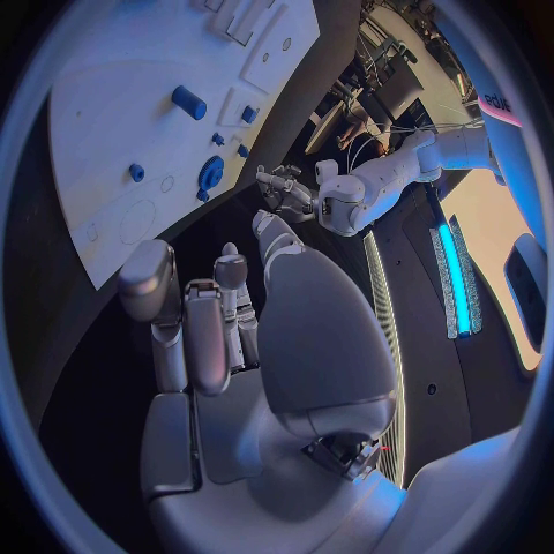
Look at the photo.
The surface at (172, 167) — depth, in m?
0.167m
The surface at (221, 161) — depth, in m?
0.254m
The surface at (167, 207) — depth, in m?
0.212m
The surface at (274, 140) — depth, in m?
0.449m
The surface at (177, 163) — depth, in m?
0.170m
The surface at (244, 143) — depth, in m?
0.298m
